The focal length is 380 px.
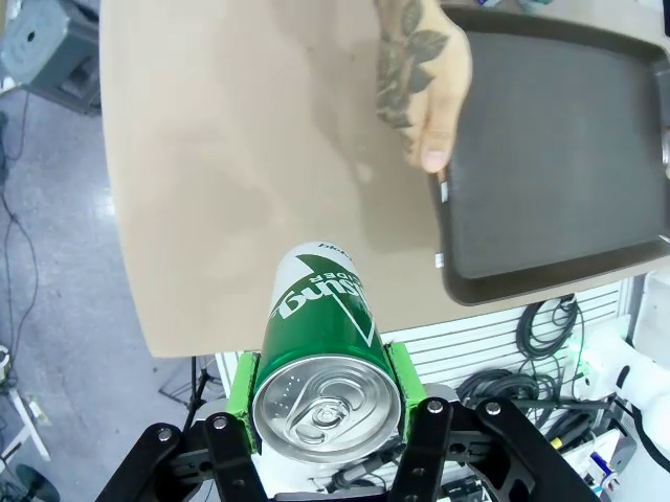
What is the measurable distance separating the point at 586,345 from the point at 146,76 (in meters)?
1.09

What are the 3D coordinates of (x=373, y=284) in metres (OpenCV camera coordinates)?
(0.061, 0.045, 0.564)

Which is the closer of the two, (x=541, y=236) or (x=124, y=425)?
(x=541, y=236)

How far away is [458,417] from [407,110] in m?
0.22

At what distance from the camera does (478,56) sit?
12.63 inches

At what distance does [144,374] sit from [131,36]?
1.52 metres

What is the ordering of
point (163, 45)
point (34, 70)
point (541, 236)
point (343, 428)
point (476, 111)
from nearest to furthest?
point (343, 428)
point (476, 111)
point (541, 236)
point (163, 45)
point (34, 70)

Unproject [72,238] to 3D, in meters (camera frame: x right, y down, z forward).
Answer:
(-1.109, -0.067, 1.358)

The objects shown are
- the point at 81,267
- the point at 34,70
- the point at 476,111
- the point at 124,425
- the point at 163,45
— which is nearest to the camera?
the point at 476,111

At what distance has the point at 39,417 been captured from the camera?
61.36 inches

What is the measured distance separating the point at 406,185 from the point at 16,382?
7.404 ft

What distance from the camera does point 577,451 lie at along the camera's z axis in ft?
2.79

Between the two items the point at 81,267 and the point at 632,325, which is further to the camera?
the point at 81,267

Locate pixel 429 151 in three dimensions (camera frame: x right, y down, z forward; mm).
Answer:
(73, -78, 270)

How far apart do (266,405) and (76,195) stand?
1617 mm

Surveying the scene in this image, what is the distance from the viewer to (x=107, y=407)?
1.57 meters

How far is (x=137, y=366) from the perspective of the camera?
1524mm

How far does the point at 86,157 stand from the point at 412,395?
1.62m

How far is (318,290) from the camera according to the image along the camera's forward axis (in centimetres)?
16.1

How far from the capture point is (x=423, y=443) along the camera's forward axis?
0.295ft

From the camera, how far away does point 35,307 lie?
1411mm

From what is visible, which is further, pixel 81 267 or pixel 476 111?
pixel 81 267

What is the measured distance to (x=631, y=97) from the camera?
0.34 m
